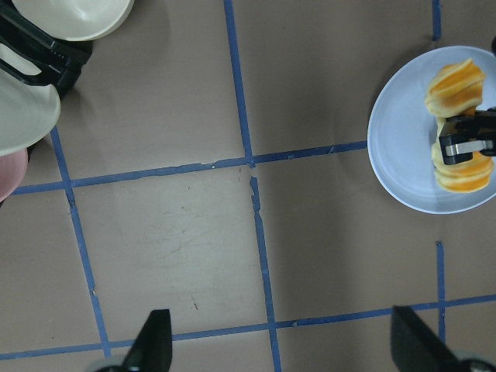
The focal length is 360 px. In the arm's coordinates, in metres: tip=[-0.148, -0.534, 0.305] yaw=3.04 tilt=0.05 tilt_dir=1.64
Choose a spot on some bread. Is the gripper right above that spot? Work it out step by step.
Bread: pixel (453, 84)
Spot straight below the gripper: (259, 191)
Offset right in the picture ≈ 0.200 m
Offset up in the picture ≈ 0.123 m
Picture right, in the arm's axes = (cos(yaw), sin(yaw)) = (cos(3.04), sin(3.04)) = (-0.995, 0.101)
Picture up, in the arm's axes = (-sin(yaw), cos(yaw)) = (-0.101, -0.995)
Move = offset right * picture right + offset up * picture up = 0.200 * (-0.995, 0.101) + 0.123 * (-0.101, -0.995) = (-0.211, -0.102) m
New position = tip + move = (-0.148, -0.534) + (-0.211, -0.102) = (-0.359, -0.636) m
Distance to move = sqrt((-0.211)^2 + (-0.102)^2) = 0.234 m
Lined up (within 0.02 m)? 0.234 >= 0.02, so no
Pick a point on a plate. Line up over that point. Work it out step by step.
Plate: pixel (404, 147)
Spot straight below the gripper: (259, 191)
Offset right in the picture ≈ 0.184 m
Offset up in the picture ≈ 0.054 m
Picture right, in the arm's axes = (cos(yaw), sin(yaw)) = (cos(3.04), sin(3.04)) = (-0.995, 0.101)
Picture up, in the arm's axes = (-sin(yaw), cos(yaw)) = (-0.101, -0.995)
Move = offset right * picture right + offset up * picture up = 0.184 * (-0.995, 0.101) + 0.054 * (-0.101, -0.995) = (-0.189, -0.035) m
New position = tip + move = (-0.148, -0.534) + (-0.189, -0.035) = (-0.337, -0.569) m
Distance to move = sqrt((-0.189)^2 + (-0.035)^2) = 0.192 m
Lined up already (within 0.02 m)? 0.192 >= 0.02, so no
